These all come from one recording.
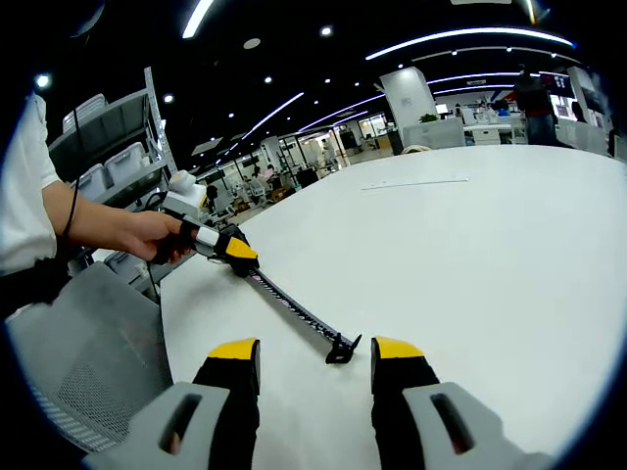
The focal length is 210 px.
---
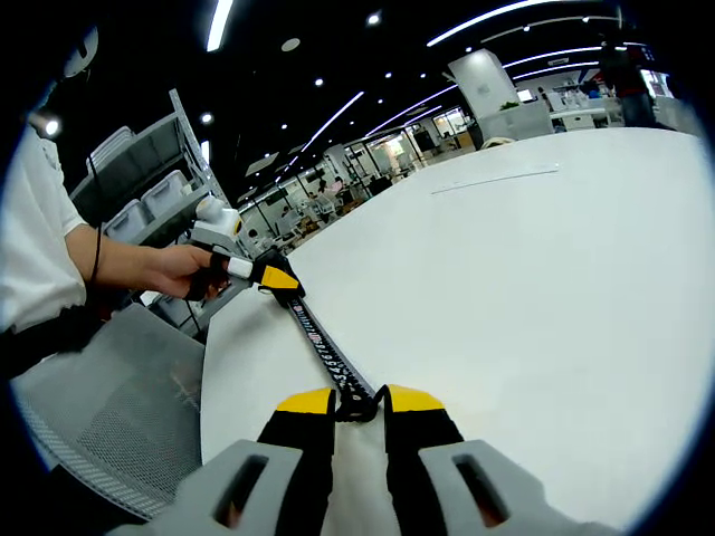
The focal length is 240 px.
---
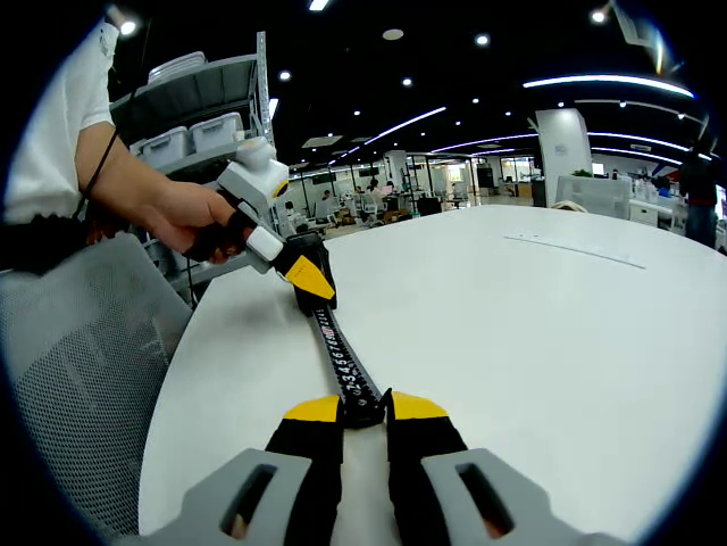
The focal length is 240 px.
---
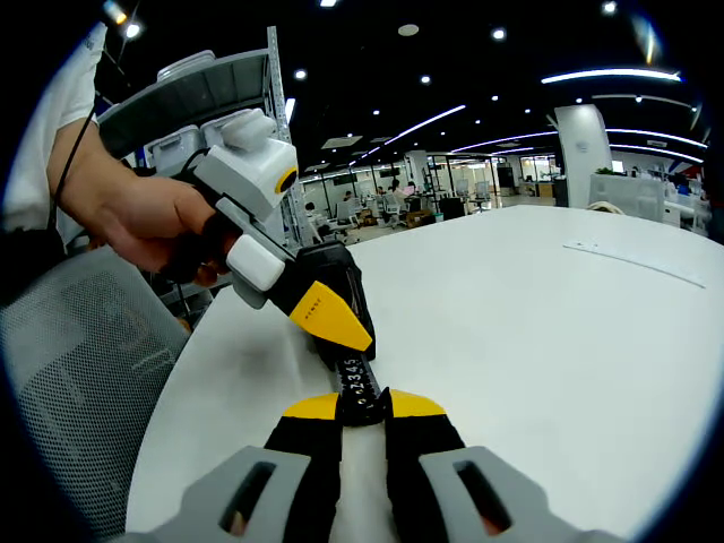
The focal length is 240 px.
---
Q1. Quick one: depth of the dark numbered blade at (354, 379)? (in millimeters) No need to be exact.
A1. 136 mm

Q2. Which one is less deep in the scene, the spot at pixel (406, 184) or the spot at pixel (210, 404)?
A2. the spot at pixel (210, 404)

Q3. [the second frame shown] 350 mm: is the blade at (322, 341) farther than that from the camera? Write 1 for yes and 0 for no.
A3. 0

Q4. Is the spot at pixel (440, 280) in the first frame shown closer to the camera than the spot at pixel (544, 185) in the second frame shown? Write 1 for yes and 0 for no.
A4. 1

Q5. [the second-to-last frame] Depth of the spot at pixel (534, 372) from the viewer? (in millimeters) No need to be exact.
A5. 121 mm

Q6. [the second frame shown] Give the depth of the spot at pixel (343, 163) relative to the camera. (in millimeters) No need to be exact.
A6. 5249 mm

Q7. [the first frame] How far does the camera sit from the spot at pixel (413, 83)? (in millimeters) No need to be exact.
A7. 3570 mm

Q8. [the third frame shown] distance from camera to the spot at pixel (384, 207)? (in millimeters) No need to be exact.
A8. 4859 mm

